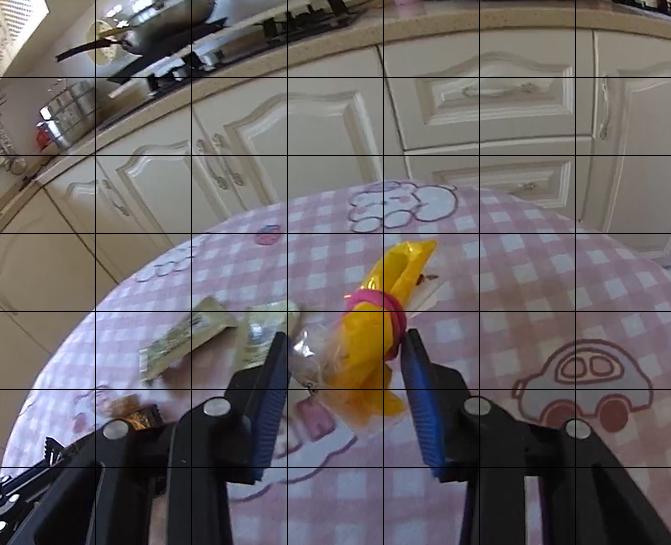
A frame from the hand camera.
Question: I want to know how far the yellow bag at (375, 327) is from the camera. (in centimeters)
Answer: Depth: 11.2 centimeters.

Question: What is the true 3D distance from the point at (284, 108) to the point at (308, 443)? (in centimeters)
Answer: It comes to 61.5 centimeters.

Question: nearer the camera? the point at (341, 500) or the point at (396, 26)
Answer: The point at (341, 500) is closer.

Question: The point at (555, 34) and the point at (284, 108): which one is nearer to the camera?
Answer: The point at (555, 34).

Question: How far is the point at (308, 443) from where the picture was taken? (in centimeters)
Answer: About 14.6 centimeters from the camera.

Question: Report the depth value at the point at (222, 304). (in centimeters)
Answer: 22.7 centimeters.

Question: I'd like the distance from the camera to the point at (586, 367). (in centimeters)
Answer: Around 12.2 centimeters.

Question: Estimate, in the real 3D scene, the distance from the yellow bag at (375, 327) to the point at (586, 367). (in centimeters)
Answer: That's roughly 10.4 centimeters.

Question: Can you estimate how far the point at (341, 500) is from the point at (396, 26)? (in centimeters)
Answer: Best guess: 60.5 centimeters.

